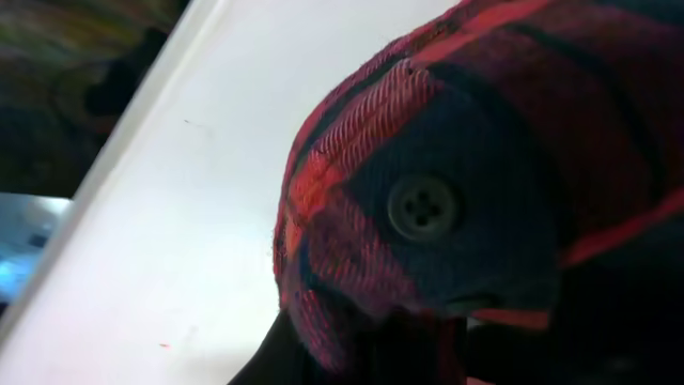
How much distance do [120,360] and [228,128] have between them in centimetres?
44.2

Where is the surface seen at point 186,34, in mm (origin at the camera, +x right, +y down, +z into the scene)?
(-165, -169, 373)

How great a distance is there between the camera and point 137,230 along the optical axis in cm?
44.1

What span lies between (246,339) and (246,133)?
0.379 meters

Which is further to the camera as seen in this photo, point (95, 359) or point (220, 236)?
point (95, 359)

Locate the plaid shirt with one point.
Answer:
(469, 160)

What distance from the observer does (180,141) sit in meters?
0.396

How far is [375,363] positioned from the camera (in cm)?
6.4

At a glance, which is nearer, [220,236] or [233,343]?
[220,236]

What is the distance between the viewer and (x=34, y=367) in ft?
1.730

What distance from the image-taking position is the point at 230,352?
0.603m

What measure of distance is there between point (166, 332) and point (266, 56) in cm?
45.1

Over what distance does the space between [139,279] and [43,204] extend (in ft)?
0.526

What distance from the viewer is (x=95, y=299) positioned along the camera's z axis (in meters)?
0.483

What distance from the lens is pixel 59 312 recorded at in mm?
483

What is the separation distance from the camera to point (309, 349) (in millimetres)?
64

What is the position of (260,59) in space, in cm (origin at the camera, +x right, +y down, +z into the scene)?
(-8.4, -14.0, 36.8)

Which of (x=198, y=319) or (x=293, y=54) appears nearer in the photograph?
(x=293, y=54)
